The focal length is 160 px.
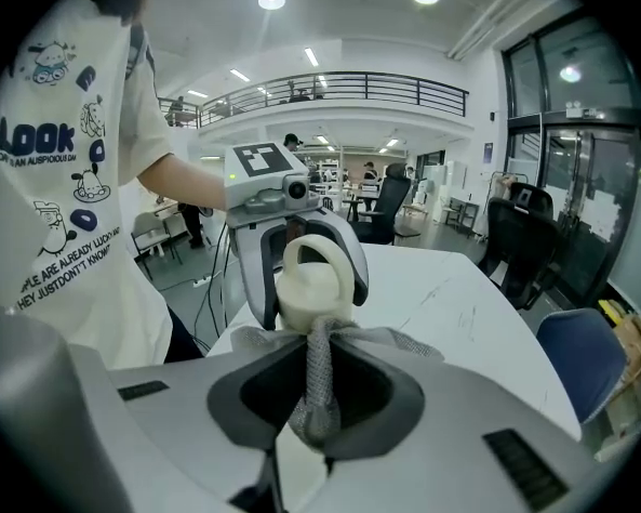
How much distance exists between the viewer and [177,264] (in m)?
1.794

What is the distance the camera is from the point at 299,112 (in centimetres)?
312.4

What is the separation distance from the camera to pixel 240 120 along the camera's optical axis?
10.858ft

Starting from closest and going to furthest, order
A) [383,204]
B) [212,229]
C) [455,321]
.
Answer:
[455,321]
[383,204]
[212,229]

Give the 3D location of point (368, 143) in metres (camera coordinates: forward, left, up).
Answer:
(4.358, -1.471, 3.506)

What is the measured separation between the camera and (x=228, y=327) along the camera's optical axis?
10.62 inches

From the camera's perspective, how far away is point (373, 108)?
9.187 feet

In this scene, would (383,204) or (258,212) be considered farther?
(383,204)

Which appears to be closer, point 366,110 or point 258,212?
point 258,212

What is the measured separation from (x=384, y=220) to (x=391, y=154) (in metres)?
4.555

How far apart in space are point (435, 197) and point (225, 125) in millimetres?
6124

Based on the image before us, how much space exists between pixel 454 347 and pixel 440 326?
0.053 metres

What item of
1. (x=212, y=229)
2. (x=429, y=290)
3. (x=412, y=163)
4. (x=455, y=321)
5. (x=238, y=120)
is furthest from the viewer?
(x=412, y=163)

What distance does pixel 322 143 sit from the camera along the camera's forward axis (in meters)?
4.539

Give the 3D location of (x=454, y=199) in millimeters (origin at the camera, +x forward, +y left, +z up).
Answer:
(3227, -3296, 1404)

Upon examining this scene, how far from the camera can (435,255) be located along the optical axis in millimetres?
533

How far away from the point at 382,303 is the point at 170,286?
6.921ft

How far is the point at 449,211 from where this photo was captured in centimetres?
334.3

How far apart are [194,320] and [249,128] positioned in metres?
4.653

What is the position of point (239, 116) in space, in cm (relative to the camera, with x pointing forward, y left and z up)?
(325.2, 213.7, 370.4)

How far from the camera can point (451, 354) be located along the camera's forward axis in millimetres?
215

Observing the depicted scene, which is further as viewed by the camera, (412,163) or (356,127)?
(412,163)

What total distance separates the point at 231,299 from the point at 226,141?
16.816 ft
